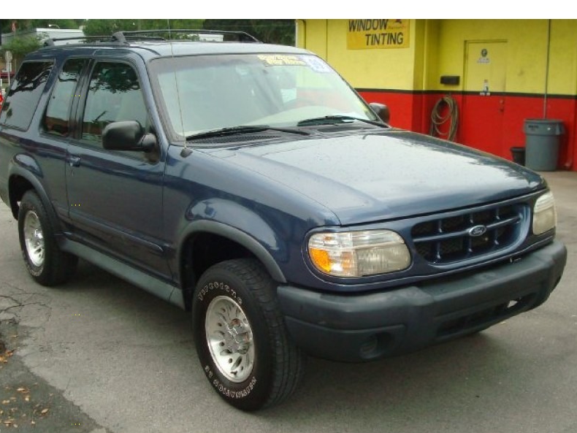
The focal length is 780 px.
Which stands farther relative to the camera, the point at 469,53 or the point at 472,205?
the point at 469,53

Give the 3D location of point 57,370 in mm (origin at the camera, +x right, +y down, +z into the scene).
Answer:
(-1410, 941, 4744)

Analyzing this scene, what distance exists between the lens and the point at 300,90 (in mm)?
5213

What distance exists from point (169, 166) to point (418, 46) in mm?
11083

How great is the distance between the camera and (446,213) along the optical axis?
12.4 ft

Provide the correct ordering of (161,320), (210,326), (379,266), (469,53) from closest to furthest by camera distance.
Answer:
(379,266), (210,326), (161,320), (469,53)

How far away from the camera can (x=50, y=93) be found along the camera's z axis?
613 cm

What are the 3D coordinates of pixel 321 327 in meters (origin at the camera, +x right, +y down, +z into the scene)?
(0.15, 0.51, 3.54)

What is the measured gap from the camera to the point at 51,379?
461 centimetres

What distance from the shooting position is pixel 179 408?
4.20 meters

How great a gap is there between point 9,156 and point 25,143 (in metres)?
0.49

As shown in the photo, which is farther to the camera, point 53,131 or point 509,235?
point 53,131

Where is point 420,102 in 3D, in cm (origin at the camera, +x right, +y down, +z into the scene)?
(254, -219, 1496)

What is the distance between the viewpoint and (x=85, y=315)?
5.77 metres

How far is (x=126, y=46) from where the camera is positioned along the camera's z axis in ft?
17.2

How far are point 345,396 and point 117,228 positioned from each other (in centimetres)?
186

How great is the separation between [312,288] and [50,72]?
3584mm

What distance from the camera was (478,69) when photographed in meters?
14.2

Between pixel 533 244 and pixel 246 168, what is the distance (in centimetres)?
163

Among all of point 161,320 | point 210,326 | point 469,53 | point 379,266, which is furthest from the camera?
point 469,53

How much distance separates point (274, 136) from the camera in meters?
4.71

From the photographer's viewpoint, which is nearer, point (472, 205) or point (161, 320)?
point (472, 205)

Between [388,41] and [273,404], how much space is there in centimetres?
1230
